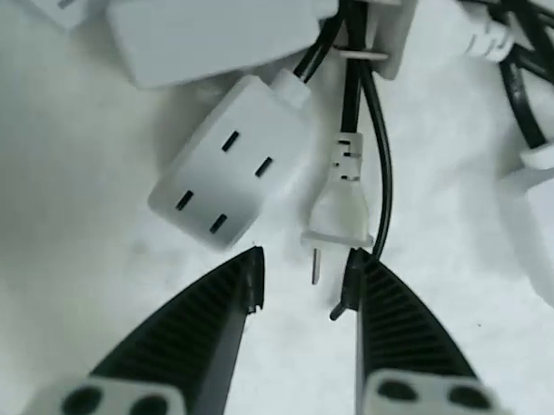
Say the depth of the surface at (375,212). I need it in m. 0.154
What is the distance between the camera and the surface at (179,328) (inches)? 3.8
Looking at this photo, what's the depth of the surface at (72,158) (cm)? 14.0
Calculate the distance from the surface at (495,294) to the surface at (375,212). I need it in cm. 6.3
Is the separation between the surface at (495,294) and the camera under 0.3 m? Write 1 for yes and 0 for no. 1
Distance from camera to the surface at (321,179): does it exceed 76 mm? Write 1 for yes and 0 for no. 1
